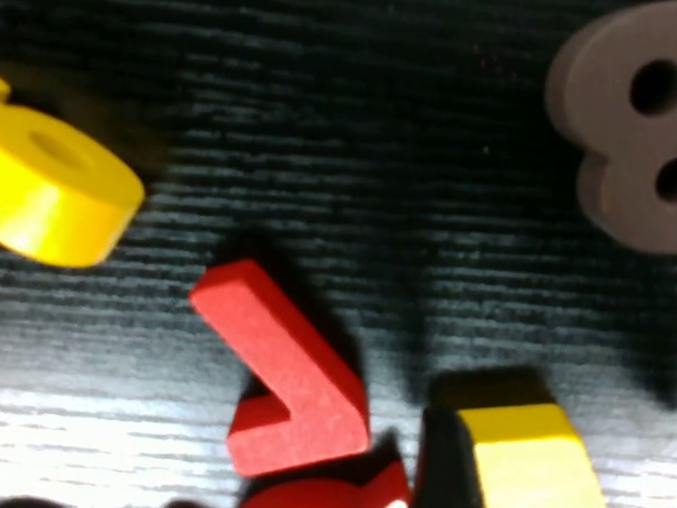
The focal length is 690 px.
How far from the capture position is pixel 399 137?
4.66 inches

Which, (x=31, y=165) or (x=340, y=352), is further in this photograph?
(x=340, y=352)

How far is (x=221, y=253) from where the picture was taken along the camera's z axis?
12.5cm

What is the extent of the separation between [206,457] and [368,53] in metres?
0.083

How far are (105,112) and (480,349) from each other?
7.9cm

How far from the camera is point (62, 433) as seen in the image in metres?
0.136

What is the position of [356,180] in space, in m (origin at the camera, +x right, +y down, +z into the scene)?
(0.003, -0.013, 0.121)

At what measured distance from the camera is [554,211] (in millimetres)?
122

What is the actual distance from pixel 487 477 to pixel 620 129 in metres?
0.064

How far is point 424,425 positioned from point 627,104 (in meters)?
0.057

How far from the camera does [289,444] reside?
124 mm

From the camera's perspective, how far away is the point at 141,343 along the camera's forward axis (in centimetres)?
13.0

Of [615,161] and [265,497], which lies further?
[265,497]

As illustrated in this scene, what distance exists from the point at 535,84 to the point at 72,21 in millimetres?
76

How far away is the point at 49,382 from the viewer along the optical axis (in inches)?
5.24

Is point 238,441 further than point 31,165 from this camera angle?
Yes

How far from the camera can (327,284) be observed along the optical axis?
4.97 inches

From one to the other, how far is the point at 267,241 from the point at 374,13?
43 millimetres

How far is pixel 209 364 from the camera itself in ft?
0.431

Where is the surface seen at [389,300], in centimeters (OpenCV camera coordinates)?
(0.9, 0.9, 12.7)

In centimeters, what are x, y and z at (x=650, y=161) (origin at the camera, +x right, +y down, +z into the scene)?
(4.8, -1.4, 10.8)
